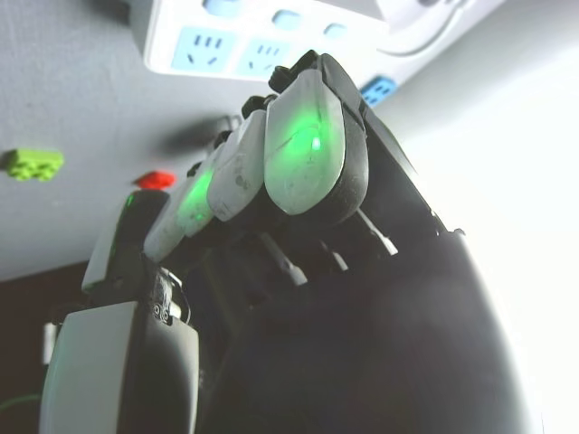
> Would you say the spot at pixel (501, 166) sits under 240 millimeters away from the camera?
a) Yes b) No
b)
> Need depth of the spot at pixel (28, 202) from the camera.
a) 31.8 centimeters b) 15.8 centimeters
a)
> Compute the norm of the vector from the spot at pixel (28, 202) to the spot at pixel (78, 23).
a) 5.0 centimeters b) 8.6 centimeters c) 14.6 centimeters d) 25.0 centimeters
d)
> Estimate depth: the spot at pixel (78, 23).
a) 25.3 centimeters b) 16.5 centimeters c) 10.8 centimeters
b)
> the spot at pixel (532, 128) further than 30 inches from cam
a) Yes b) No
b)
